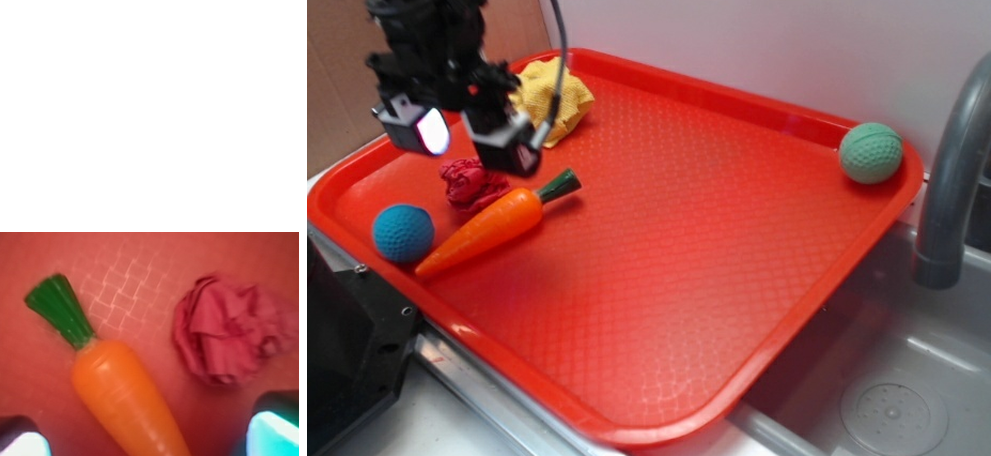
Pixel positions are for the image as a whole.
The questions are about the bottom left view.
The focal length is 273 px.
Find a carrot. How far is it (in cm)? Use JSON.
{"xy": [129, 415], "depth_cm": 10.7}
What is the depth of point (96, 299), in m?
0.131
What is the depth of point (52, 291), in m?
0.105
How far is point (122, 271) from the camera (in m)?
0.133
